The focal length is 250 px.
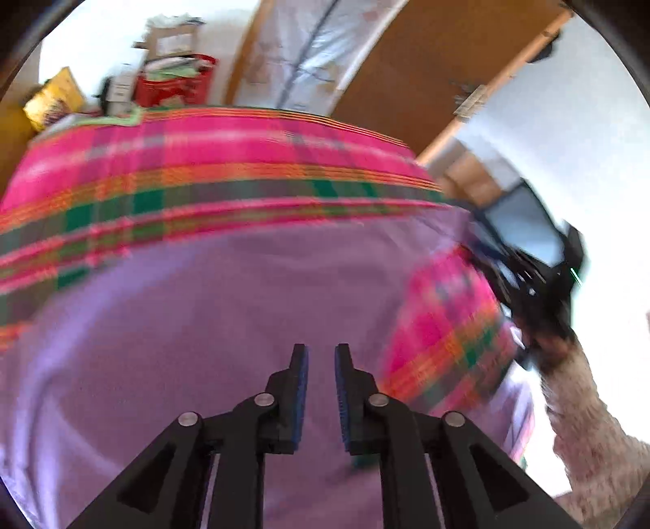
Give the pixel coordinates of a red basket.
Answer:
(175,81)

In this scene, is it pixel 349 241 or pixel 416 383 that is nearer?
pixel 416 383

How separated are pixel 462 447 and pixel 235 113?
0.42 metres

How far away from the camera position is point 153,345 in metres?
0.14

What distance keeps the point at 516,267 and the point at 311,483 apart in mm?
322

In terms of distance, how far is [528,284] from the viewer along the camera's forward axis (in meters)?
0.22

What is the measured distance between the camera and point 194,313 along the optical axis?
0.16m

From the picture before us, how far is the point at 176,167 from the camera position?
0.697ft

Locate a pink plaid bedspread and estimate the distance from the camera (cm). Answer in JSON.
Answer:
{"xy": [202, 162], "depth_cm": 22.9}

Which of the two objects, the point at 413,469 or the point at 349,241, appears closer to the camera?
the point at 413,469

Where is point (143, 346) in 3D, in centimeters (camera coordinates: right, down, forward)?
(-12.4, 4.2, 13.6)

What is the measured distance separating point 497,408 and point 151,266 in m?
0.45

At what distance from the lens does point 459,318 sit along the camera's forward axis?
0.997ft

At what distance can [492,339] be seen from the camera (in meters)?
0.33

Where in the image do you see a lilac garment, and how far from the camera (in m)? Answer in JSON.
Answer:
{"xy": [195, 318], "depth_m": 0.163}

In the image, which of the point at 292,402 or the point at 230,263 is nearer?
the point at 292,402

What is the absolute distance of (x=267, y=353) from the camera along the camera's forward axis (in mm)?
175

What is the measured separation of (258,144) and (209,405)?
0.30 metres

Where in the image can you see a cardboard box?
(170, 39)

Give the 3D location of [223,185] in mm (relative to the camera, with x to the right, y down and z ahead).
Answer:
(-102, -103, 229)

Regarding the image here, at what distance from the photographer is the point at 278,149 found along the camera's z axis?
0.29 m
